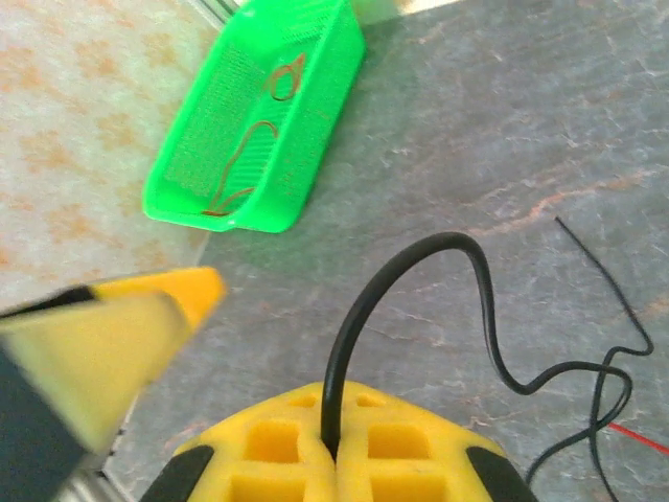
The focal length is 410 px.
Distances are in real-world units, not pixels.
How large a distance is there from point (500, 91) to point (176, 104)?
476 mm

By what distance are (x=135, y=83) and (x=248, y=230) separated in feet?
0.892

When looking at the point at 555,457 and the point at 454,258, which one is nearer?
the point at 555,457

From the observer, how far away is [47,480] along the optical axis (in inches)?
3.73

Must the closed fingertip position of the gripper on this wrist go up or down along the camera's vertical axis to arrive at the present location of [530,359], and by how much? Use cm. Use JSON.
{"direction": "down", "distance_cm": 4.9}

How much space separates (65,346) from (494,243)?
33.1cm

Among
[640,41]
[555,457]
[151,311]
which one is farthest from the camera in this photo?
[640,41]

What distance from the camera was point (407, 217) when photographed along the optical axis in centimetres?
42.3

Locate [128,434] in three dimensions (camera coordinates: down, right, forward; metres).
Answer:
(0.253, -0.285, 0.548)

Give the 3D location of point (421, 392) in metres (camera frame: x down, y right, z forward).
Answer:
(0.123, 0.070, 0.344)

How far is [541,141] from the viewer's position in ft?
1.211

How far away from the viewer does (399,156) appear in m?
0.459

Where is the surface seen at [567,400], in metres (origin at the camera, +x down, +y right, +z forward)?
(0.107, 0.160, 0.284)

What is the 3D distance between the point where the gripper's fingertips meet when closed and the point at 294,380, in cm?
35.1

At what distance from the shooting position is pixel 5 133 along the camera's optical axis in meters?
0.481

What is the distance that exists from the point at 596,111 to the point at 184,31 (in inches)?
22.89

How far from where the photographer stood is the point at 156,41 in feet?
1.965

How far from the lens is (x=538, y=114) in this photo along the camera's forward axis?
38.1cm

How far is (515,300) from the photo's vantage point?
0.330m

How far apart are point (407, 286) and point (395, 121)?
0.208m

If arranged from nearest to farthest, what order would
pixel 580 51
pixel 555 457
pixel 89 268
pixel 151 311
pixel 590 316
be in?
1. pixel 151 311
2. pixel 555 457
3. pixel 590 316
4. pixel 580 51
5. pixel 89 268

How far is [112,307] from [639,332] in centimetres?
31.7

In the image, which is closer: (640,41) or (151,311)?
(151,311)

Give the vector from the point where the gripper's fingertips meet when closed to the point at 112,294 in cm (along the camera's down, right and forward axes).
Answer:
(-1.3, -10.9, 10.1)

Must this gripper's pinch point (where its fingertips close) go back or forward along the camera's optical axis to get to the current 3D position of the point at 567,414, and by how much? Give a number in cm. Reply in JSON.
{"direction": "forward", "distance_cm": 18.8}

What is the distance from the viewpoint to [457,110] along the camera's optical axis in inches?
17.24

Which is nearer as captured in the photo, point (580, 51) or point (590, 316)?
point (590, 316)
